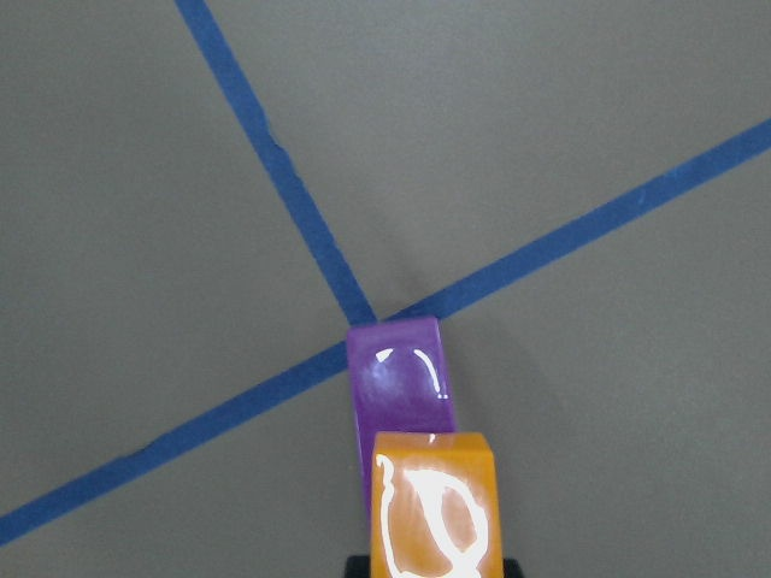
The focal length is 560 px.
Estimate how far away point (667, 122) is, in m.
0.199
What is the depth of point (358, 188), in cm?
20.3
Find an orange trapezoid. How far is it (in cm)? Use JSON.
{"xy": [434, 507], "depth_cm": 13.9}
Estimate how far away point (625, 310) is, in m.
0.199
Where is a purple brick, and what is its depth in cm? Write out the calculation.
Location: (398, 381)
Edges: (356, 423), (454, 410)
Apparent span = √((454 − 356)² + (423 − 410)²) = 99 px
Actual span ≈ 3.1 cm
Distance = focal length × actual span ÷ apparent span = 560 × 3.1 ÷ 99 = 17.5 cm
